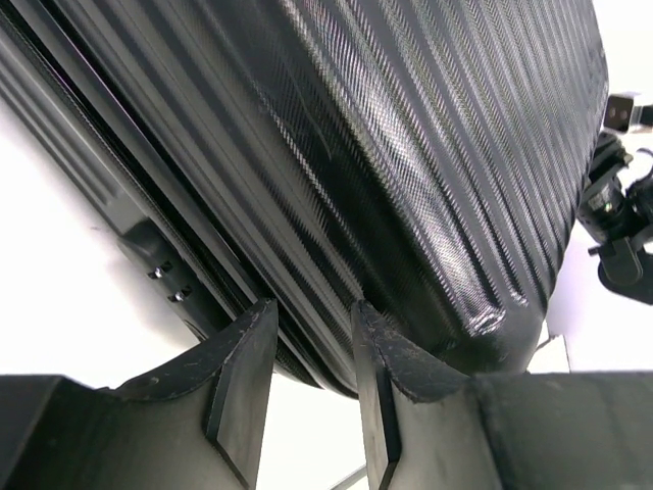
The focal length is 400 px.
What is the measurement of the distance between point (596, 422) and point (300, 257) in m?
0.121

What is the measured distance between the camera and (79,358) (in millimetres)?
236

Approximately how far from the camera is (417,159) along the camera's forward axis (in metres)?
0.147

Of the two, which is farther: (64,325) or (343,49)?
(64,325)

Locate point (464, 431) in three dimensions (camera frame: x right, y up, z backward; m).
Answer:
(0.013, -0.017, -0.038)

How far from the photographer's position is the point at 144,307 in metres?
0.265

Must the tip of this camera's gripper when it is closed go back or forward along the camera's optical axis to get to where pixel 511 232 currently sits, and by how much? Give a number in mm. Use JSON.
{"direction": "forward", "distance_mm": 37}

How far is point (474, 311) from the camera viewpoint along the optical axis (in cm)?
16.4

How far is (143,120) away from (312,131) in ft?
0.215

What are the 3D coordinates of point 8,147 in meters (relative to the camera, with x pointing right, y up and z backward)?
(-0.185, 0.060, -0.226)

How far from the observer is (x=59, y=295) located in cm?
23.3

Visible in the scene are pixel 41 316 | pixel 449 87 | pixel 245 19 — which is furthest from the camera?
pixel 41 316

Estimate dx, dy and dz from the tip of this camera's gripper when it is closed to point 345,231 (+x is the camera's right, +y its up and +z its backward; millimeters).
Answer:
(11, 24, 10)

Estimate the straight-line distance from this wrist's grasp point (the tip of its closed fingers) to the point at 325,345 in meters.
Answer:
0.029

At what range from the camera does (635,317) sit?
70.8 cm

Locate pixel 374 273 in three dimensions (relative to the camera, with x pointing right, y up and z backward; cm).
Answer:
(1.7, -0.8, -14.7)

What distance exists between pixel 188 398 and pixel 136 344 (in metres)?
0.232

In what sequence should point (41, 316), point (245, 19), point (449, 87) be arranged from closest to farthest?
point (245, 19) < point (449, 87) < point (41, 316)

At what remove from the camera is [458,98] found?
0.168m

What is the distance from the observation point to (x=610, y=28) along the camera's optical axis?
686mm

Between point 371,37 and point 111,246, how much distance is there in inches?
8.23

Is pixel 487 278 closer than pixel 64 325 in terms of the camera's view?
Yes

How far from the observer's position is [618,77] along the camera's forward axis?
2.262 feet

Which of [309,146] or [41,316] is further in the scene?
[41,316]

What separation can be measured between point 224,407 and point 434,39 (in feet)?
0.508

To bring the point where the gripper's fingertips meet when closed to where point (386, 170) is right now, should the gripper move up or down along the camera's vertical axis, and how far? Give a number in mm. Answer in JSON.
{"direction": "up", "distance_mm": 44}

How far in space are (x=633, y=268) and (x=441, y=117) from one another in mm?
445
